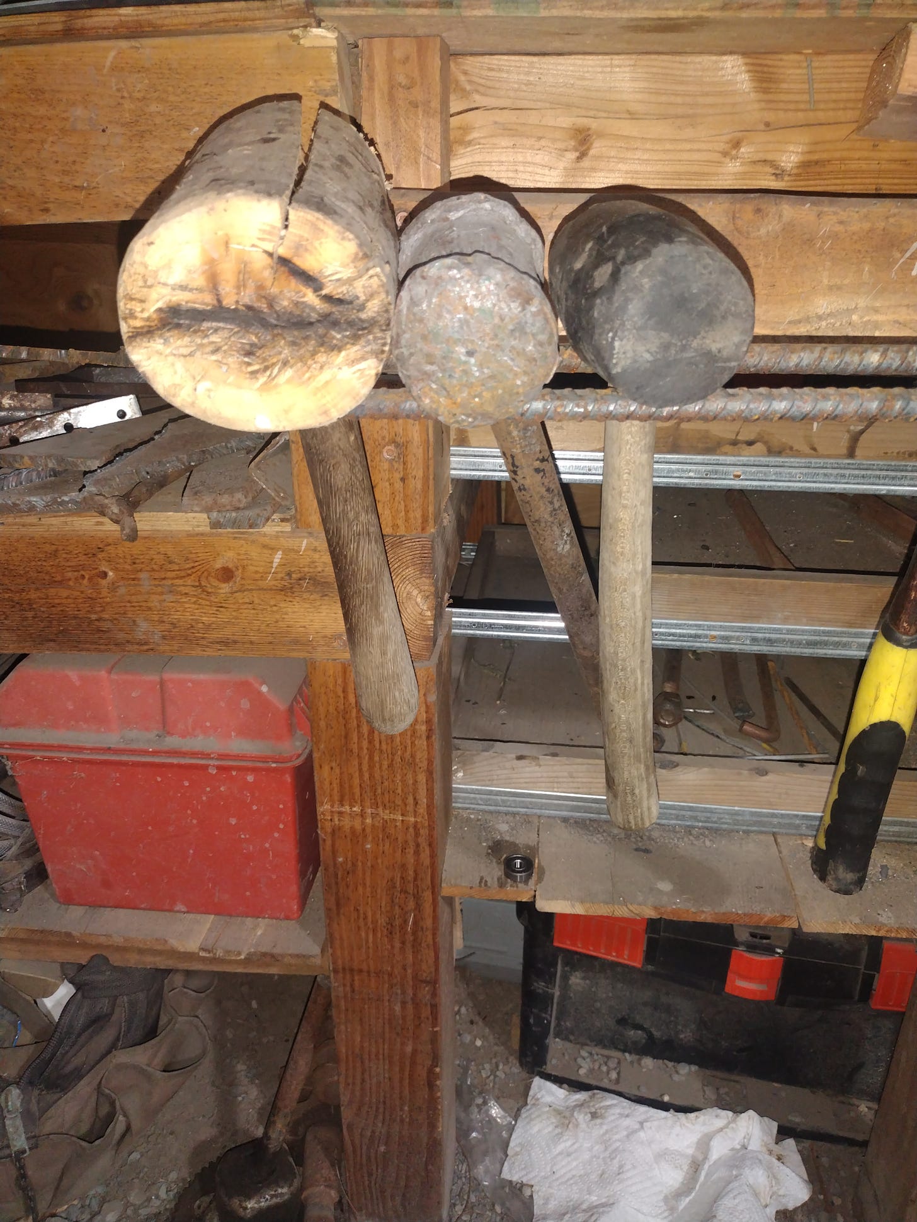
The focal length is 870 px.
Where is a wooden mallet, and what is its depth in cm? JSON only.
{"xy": [650, 358], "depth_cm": 41.9}
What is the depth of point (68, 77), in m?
0.534
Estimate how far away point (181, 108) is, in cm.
53.0
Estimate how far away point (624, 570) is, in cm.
60.0
